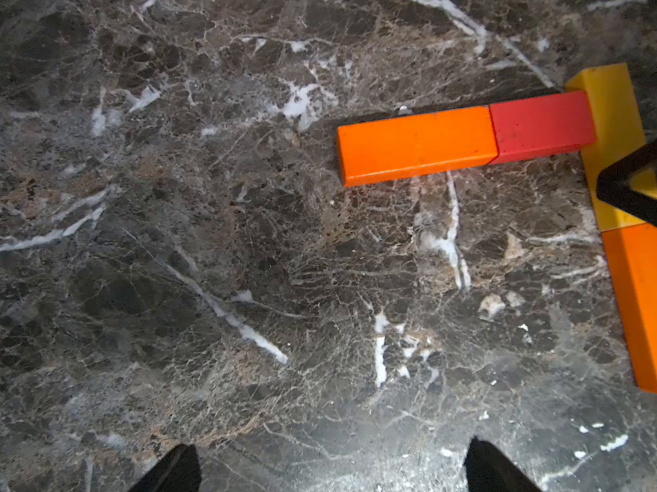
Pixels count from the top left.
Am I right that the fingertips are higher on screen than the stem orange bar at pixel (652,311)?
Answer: no
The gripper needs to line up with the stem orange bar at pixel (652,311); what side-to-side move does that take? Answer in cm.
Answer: 18.5 right
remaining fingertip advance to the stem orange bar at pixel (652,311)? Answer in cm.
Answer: 9.4
